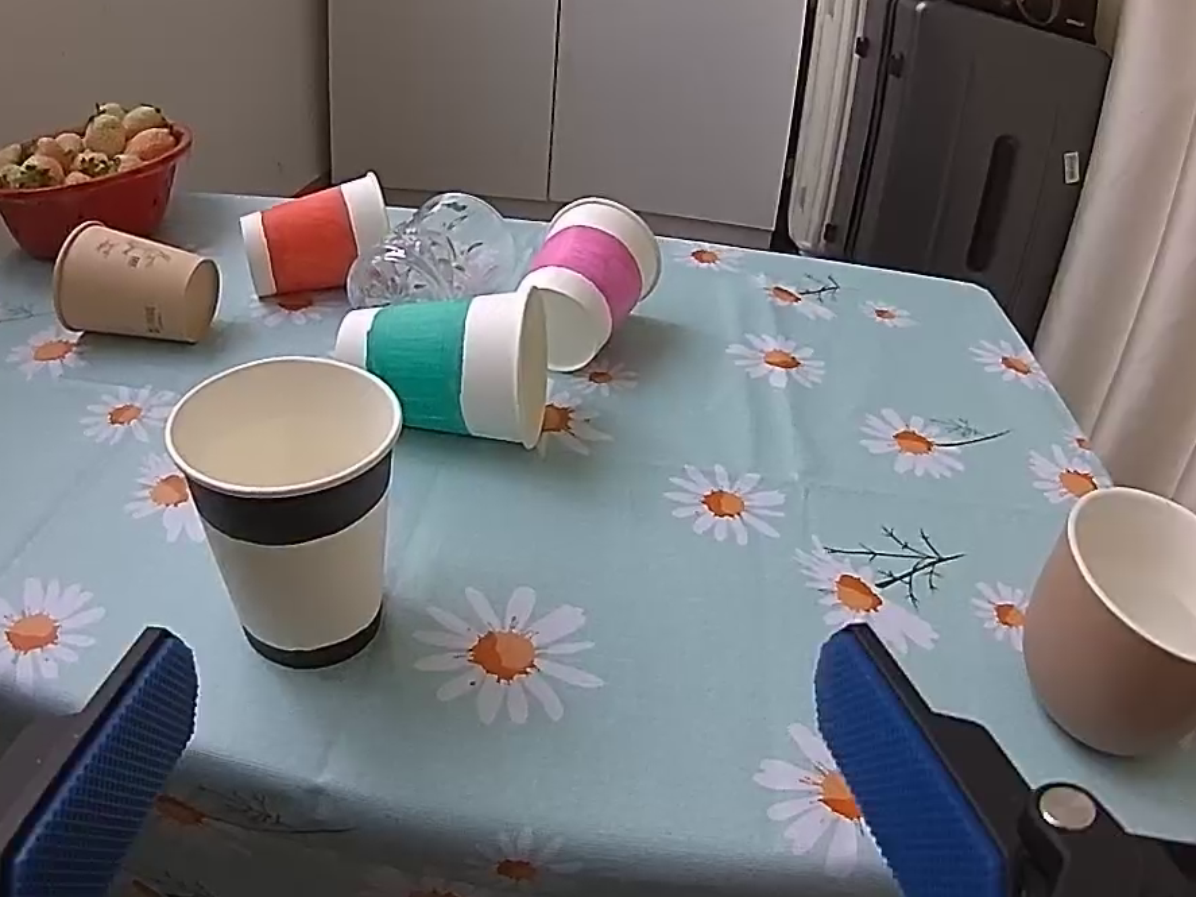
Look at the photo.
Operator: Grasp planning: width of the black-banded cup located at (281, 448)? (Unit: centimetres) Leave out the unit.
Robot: 6.0
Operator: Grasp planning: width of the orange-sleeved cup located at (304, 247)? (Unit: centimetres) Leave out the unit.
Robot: 6.1
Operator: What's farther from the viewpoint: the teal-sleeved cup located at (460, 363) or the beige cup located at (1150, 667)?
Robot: teal-sleeved cup
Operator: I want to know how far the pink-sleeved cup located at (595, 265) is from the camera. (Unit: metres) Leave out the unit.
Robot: 0.448
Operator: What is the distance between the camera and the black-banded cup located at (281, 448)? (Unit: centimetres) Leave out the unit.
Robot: 27.5
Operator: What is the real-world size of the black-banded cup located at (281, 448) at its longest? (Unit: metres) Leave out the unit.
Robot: 0.104
